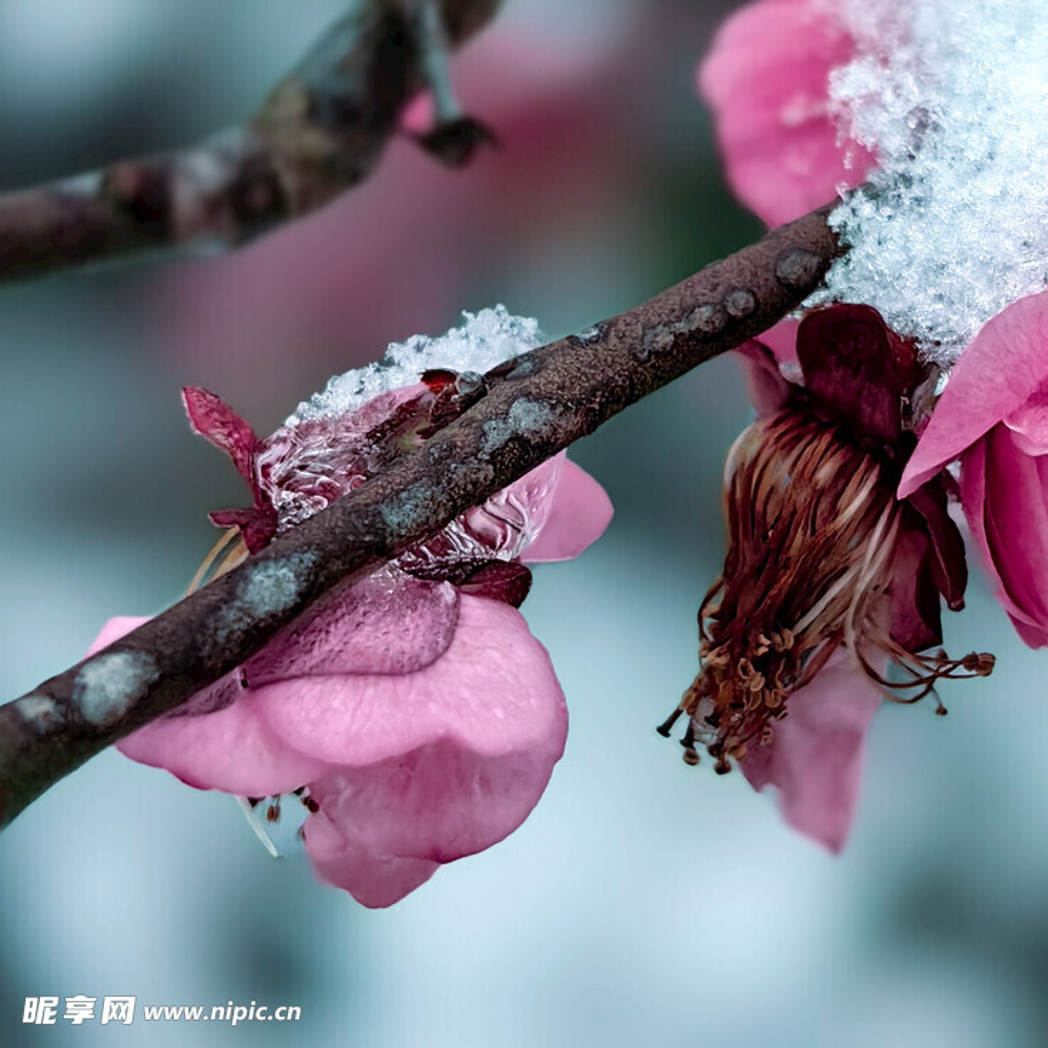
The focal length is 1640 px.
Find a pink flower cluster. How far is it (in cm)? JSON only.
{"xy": [387, 658], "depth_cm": 6.5}
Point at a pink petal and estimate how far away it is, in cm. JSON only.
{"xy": [432, 699], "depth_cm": 6.4}
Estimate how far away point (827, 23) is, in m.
0.099
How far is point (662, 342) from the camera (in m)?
0.069
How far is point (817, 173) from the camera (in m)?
0.095
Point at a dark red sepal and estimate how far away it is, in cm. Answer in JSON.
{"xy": [857, 370], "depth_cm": 7.7}
